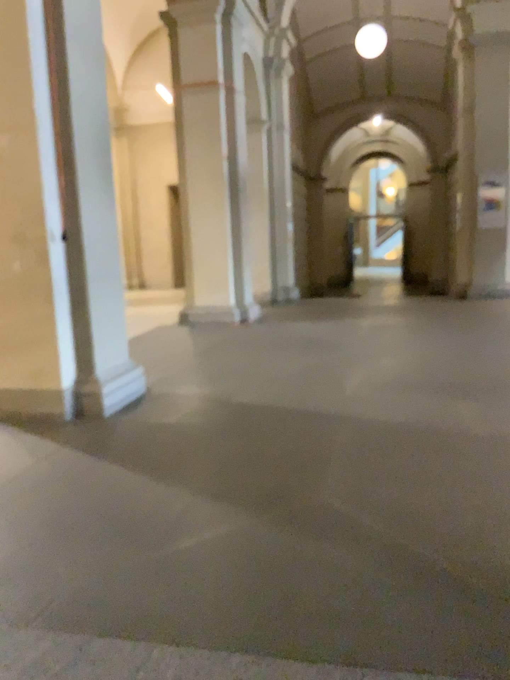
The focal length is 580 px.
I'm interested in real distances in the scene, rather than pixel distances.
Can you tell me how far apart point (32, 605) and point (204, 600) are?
0.57 m

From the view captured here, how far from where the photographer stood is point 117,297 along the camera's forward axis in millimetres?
4203

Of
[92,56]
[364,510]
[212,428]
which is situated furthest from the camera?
[92,56]

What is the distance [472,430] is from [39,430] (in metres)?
2.67

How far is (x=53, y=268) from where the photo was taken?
3785mm

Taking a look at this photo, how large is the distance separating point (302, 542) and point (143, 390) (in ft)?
8.29

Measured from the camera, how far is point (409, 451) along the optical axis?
3.08 metres

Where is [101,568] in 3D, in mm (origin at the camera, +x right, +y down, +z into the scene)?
(-552, 852, 2084)

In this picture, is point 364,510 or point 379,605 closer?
point 379,605

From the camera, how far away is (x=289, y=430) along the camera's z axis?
3479mm

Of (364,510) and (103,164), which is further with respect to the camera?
(103,164)

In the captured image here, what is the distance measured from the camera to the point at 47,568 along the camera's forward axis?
210 cm

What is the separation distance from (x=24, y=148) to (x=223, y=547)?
287cm

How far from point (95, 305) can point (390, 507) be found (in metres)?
2.50

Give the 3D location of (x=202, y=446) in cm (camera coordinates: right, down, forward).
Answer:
(-30, 65, 328)

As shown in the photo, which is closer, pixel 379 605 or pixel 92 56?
pixel 379 605

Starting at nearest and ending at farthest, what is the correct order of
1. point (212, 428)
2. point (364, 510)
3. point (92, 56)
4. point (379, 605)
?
1. point (379, 605)
2. point (364, 510)
3. point (212, 428)
4. point (92, 56)

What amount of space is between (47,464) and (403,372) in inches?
114

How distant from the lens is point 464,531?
224cm

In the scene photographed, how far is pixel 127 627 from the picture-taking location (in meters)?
1.76

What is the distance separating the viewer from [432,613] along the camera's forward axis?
1.76 m

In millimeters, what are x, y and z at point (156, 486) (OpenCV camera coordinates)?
(-469, 741, 2783)

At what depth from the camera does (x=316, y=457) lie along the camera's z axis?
3.05m
